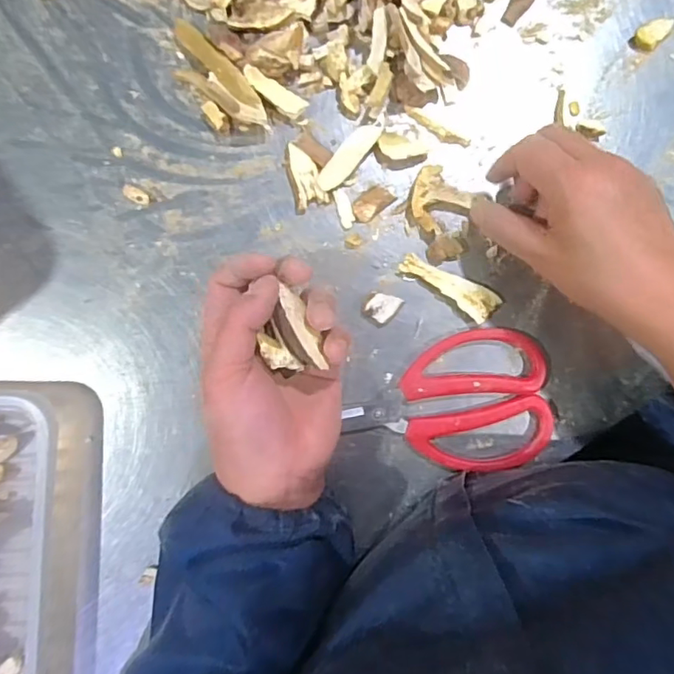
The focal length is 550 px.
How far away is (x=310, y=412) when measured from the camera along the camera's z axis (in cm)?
33.0

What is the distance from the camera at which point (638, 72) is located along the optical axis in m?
0.37

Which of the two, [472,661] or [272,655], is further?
[272,655]

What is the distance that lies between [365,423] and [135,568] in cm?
17.5

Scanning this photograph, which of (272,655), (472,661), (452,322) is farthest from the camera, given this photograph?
(452,322)

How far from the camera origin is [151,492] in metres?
0.38

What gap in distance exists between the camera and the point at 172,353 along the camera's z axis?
37.6 centimetres

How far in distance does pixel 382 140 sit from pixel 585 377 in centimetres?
21.7

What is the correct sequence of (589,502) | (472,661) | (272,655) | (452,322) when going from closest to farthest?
1. (472,661)
2. (589,502)
3. (272,655)
4. (452,322)

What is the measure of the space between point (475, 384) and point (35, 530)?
28.3 cm

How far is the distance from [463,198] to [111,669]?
0.38m

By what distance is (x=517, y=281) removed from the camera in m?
0.37

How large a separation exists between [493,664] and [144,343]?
10.96 inches

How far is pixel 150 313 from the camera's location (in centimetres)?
37.6

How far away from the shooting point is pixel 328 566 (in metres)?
0.33

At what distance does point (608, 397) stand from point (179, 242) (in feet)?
1.03

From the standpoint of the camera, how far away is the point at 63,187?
0.38 meters

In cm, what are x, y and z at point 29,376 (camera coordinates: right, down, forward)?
(-19.9, 2.4, 38.2)

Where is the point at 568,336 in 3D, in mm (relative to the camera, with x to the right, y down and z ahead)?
(165, -2, 375)

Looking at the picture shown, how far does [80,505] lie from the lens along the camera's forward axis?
377 mm

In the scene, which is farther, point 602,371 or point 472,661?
point 602,371

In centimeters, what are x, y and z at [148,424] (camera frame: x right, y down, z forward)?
(-12.1, 5.6, 37.6)

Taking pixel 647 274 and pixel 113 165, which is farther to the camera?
pixel 113 165
